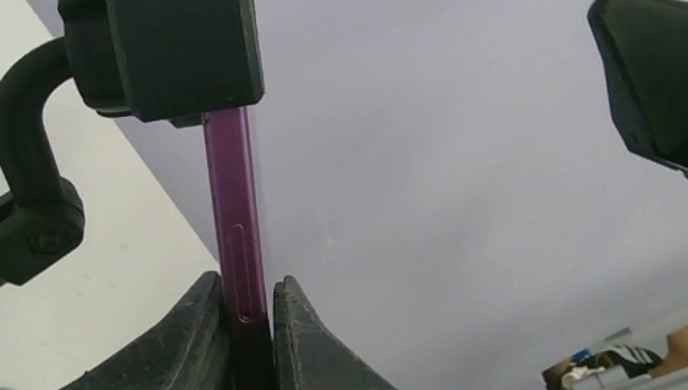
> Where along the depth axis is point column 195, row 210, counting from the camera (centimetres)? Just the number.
65.4
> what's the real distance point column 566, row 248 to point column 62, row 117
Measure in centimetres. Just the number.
52.2
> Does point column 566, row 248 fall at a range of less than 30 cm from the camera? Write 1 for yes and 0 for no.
0
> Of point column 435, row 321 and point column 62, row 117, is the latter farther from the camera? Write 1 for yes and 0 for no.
0
